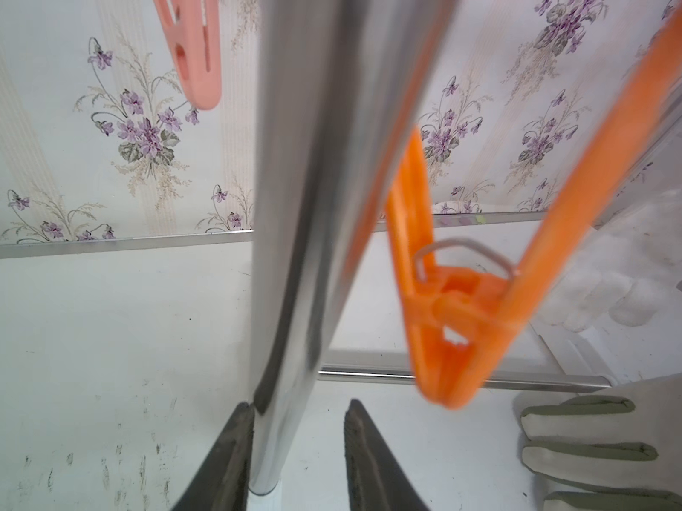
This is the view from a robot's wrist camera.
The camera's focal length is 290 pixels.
The move that takes the tool tip to the canvas glove seen at x=625, y=442, in its own frame, is 0.279 m to the right, 0.160 m down and 0.088 m forward.
